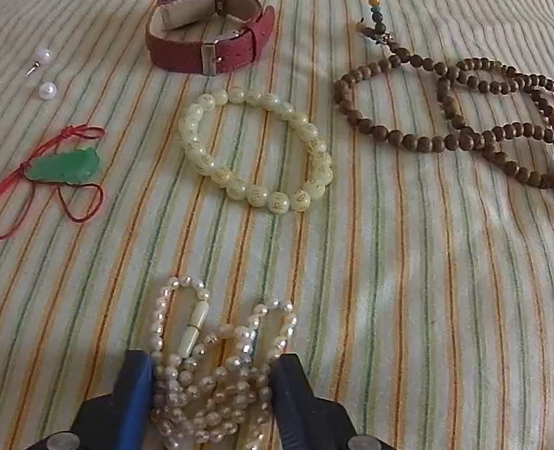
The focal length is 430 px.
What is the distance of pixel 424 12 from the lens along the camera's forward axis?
0.235 metres

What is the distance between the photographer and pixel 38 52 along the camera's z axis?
0.189 m

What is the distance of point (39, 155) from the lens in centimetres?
15.6

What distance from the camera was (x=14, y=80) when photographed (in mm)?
181

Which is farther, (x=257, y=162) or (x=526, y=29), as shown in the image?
(x=526, y=29)

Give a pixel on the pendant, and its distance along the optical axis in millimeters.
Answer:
(63, 169), 150 millimeters

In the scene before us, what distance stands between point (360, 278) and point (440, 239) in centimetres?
3.6

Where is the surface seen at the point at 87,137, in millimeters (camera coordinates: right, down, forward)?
(-76, -37, 161)

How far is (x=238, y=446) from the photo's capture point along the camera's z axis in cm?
10.7

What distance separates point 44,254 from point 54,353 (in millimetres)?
37

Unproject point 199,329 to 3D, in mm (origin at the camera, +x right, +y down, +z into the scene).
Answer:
(-23, 31, 125)

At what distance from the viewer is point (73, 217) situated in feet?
0.462

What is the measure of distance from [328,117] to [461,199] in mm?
64

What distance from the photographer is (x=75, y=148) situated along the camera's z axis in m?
0.159

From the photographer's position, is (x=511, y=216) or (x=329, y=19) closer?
(x=511, y=216)

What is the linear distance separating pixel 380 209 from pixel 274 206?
39mm

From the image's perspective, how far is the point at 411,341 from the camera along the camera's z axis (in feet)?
0.422

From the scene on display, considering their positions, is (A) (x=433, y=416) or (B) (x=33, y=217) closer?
(A) (x=433, y=416)
